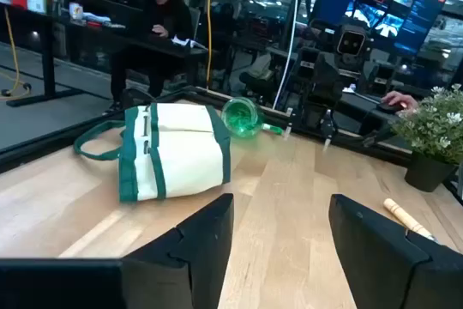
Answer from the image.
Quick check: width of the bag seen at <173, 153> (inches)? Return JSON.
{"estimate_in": 7.4}
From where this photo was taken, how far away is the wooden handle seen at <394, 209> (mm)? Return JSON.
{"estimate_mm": 479}
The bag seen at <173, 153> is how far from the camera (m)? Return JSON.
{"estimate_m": 0.353}
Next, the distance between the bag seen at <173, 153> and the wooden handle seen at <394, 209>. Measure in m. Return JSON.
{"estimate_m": 0.380}
